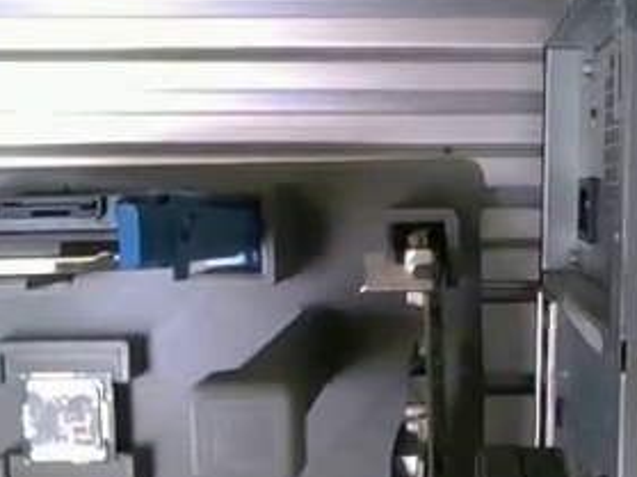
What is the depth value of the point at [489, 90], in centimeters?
36.8 centimeters
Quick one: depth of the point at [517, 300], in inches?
14.6 inches
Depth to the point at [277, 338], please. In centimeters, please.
30.7 centimeters
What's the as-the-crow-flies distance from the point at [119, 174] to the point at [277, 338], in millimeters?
124 millimeters
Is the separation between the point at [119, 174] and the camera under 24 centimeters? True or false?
False
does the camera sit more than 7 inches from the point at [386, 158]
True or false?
True
